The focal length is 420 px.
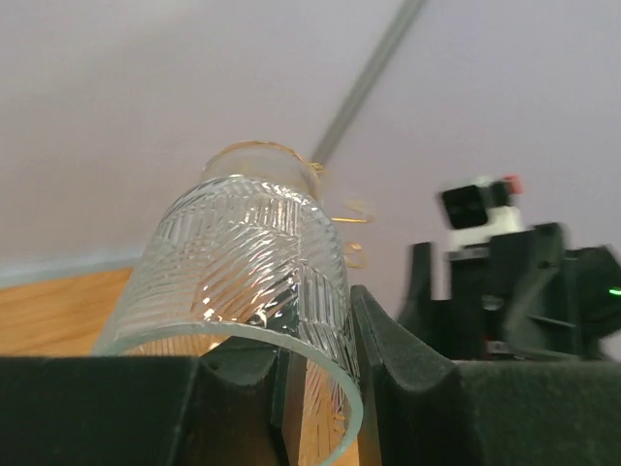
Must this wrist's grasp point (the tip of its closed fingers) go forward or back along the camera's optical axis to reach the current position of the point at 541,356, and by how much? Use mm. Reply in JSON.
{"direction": "forward", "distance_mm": 99}

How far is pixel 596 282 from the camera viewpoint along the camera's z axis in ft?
1.11

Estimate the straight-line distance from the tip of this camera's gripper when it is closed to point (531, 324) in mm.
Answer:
173

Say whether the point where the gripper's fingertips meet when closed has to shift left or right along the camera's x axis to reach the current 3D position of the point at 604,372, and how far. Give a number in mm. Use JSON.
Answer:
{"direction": "right", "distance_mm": 17}

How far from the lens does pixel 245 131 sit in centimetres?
80.6

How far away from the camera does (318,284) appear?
113 millimetres

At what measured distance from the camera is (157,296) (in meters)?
0.10

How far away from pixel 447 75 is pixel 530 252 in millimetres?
623

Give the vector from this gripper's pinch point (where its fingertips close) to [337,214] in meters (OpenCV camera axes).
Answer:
(0.059, -0.065, 0.864)

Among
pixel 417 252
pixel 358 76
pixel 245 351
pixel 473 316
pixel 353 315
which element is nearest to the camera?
pixel 245 351

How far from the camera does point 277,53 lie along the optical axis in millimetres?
727

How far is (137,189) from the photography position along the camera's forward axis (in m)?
0.73

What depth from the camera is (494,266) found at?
0.33 m

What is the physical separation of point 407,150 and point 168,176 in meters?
0.48

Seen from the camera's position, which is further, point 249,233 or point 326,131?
point 326,131

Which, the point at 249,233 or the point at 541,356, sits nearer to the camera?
the point at 249,233

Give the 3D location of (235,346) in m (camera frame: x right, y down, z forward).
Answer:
(-0.015, 0.023, 0.086)

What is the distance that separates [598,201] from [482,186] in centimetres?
47.4

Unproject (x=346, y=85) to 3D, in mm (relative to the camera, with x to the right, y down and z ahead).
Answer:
(80, -319, 910)

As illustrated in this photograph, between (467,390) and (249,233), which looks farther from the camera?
(249,233)

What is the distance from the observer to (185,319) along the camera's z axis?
0.311 feet

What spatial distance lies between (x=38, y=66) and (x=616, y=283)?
2.107 ft

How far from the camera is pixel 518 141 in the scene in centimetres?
74.7

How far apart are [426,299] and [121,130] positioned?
20.49 inches

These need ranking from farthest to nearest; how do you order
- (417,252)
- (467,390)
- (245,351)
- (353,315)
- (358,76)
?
(358,76) → (417,252) → (353,315) → (245,351) → (467,390)

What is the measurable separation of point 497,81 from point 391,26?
0.819 feet

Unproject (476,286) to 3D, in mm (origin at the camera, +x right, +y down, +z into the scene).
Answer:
(138, 45, 340)
